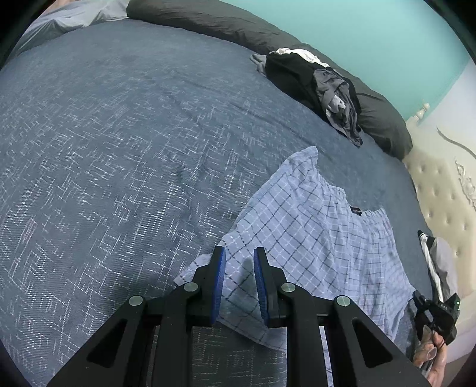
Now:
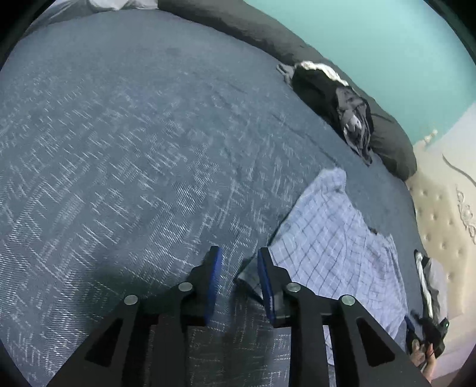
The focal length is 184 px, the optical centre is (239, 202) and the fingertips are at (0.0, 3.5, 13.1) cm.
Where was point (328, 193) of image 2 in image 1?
[297, 177]
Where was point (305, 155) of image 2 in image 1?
[273, 142]
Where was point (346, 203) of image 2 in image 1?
[320, 184]
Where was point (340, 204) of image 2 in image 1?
[313, 186]
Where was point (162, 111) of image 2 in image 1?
[105, 124]
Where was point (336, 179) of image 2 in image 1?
[306, 159]
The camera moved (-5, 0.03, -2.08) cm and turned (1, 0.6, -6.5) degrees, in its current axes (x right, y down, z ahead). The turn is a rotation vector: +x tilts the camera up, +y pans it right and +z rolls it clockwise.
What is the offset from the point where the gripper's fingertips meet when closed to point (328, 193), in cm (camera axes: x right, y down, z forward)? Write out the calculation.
Same point in image 1: (297, 177)
Lens distortion: too large to triangulate
Depth by eye ≈ 23.1 cm
Right of the camera ≈ 12.3 cm
Down from the camera ≈ -1.3 cm
Offset = (right, down, depth) − fingertips = (12.3, -1.3, 23.1) − (0.0, 3.5, 13.1) = (12.3, -4.8, 10.0) cm
Would closing now pinch that exact spot? no
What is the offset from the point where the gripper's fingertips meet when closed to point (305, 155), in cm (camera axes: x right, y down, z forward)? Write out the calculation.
Same point in image 1: (273, 142)
Lens distortion: too large to triangulate
Depth by eye ≈ 26.8 cm
Right of the camera ≈ 10.5 cm
Down from the camera ≈ -7.5 cm
Offset = (right, down, depth) − fingertips = (10.5, -7.5, 26.8) − (0.0, 3.5, 13.1) = (10.5, -11.0, 13.7) cm
Would closing now pinch that exact spot? no
